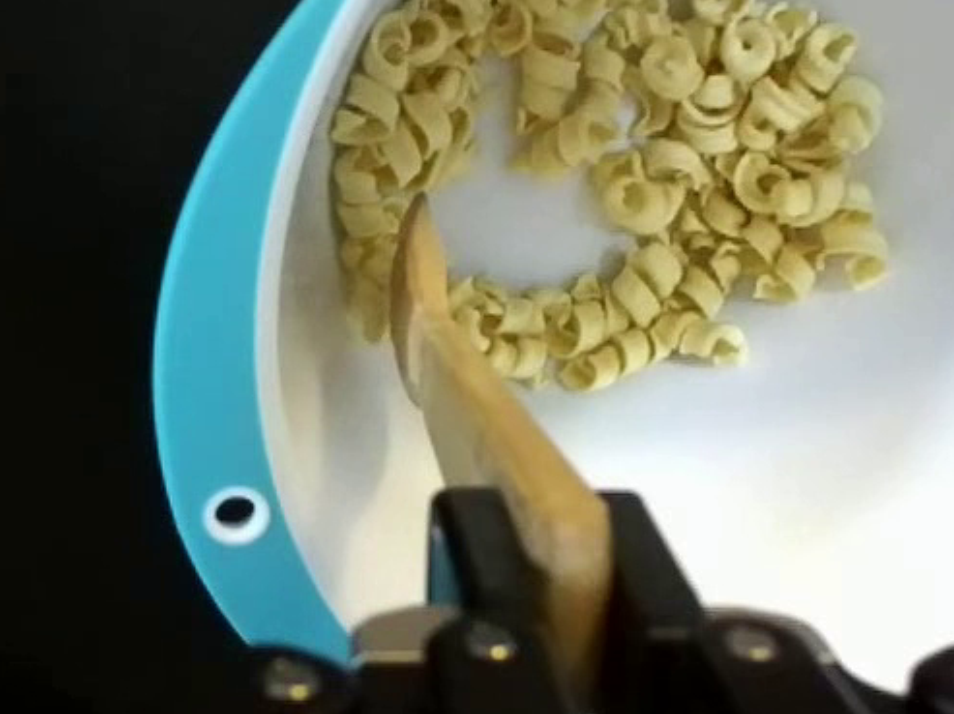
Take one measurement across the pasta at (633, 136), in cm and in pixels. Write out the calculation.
Physical size ~ 17.9 cm
Edge pixels: (332, 148), (881, 127)
Size in pixels = sqrt((881 - 332)**2 + (148 - 127)**2) = 549 px
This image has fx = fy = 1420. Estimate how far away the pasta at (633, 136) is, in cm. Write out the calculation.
Distance = focal length * physical size / size in pixels = 1420 * 17.9 / 549 = 46.3 cm
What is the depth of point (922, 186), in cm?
46.2
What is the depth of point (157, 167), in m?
0.447
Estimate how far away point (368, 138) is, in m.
0.429
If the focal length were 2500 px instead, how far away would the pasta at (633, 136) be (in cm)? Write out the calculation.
Distance = focal length * physical size / size in pixels = 2500 * 17.9 / 549 = 81.5 cm
